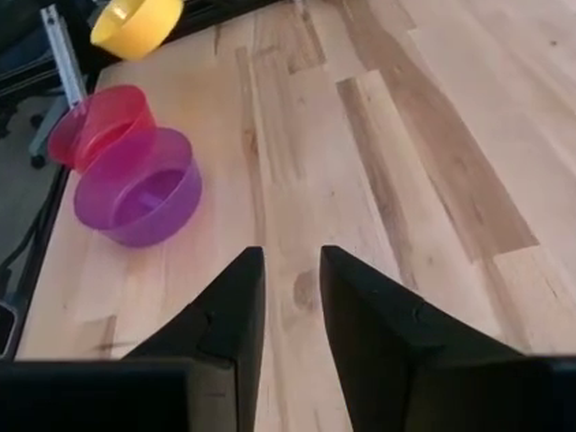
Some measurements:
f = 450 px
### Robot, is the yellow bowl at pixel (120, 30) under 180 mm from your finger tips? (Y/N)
N

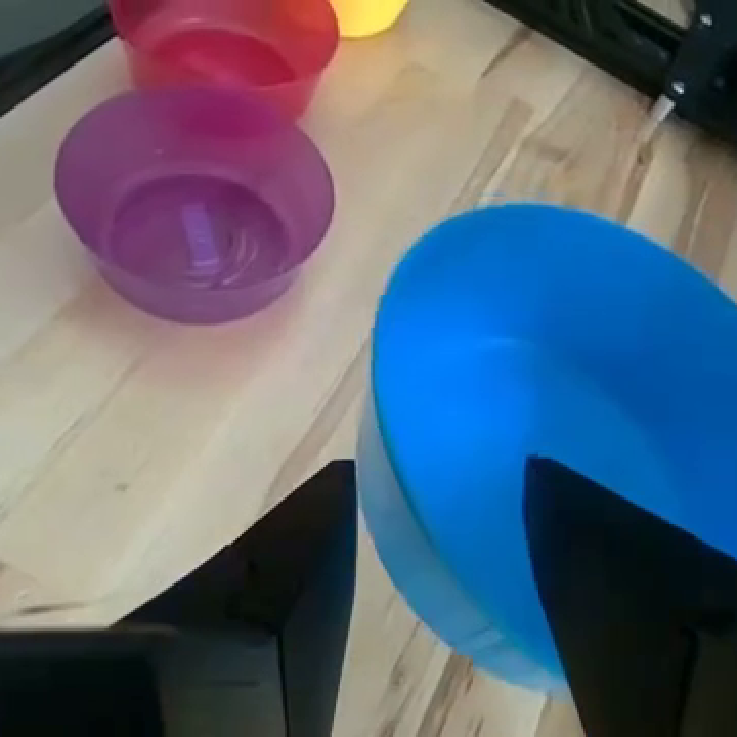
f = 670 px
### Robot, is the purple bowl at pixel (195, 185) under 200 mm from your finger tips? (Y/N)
N

